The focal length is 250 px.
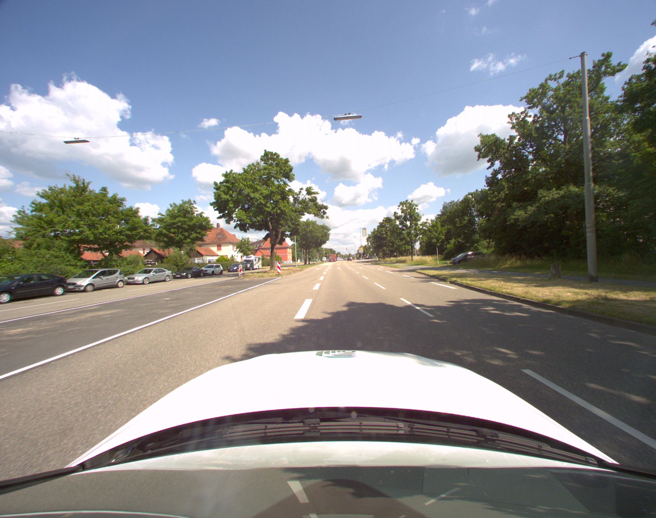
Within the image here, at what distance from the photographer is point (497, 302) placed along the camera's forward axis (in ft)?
26.9

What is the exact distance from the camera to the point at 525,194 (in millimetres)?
23479

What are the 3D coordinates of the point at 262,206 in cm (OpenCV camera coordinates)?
(-676, -485, 2376)

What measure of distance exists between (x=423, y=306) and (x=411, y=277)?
37.1 ft

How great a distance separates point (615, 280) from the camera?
10009 millimetres

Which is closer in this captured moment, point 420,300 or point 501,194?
point 420,300

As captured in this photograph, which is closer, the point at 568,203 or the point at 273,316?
the point at 273,316

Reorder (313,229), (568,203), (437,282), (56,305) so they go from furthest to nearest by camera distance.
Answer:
(313,229) > (568,203) > (437,282) > (56,305)

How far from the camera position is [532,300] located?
7789mm

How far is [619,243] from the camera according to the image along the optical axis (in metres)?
17.4

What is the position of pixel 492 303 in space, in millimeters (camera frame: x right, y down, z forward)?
(5094, 1464, 7840)

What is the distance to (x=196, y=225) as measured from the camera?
34.6 meters

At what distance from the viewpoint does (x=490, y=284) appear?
1093cm

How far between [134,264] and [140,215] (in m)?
4.99

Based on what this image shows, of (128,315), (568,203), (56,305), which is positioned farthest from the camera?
(568,203)

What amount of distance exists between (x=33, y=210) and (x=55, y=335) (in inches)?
890

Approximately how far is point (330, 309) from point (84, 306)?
1029 cm

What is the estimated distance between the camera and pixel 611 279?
11.1 m

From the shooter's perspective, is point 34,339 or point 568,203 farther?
point 568,203

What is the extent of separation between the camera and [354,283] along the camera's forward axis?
1448 centimetres

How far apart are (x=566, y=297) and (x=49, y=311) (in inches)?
680

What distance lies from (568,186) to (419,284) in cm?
1589

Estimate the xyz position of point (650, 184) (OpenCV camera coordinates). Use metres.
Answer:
(17.67, -4.00, 13.63)
